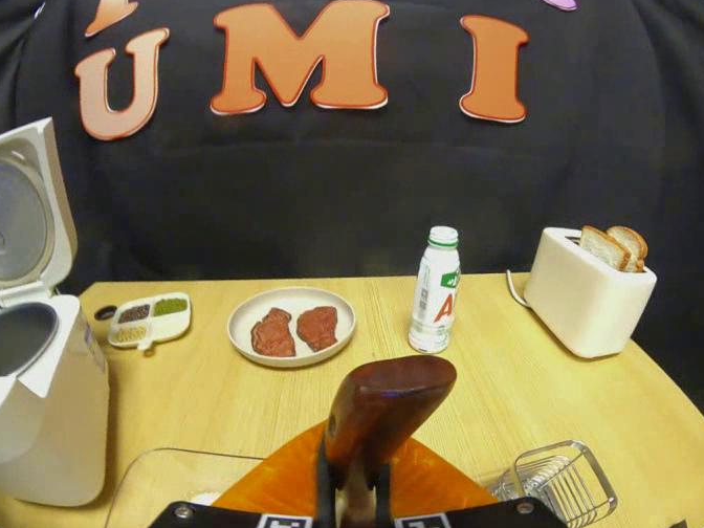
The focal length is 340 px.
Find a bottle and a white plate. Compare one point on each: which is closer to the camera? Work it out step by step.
Bottle: pixel (437, 276), depth ≈ 41.8 cm
White plate: pixel (298, 300), depth ≈ 59.8 cm
Compare the depths: 41.8 < 59.8
Closer to the camera: bottle
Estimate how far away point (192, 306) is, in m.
0.618
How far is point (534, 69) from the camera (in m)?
0.516
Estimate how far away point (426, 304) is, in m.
0.439
